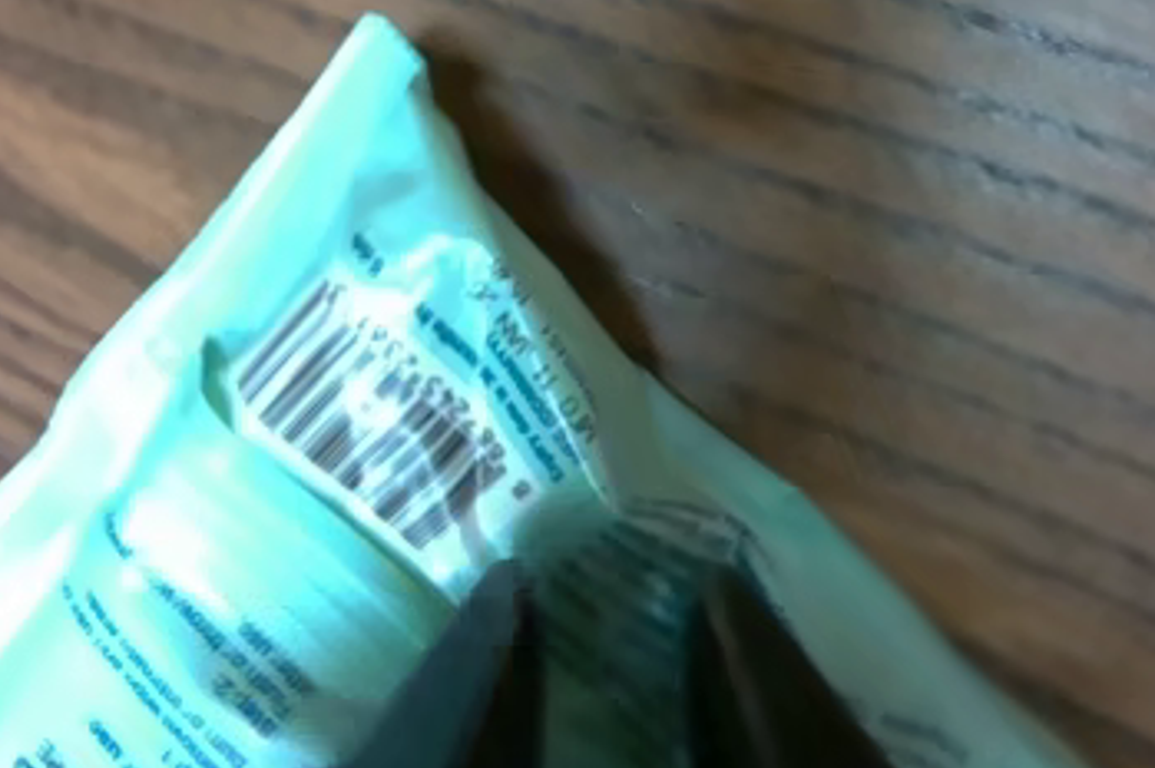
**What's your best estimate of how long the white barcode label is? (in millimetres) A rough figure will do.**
approx. 24 mm

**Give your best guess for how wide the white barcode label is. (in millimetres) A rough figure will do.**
approx. 14 mm

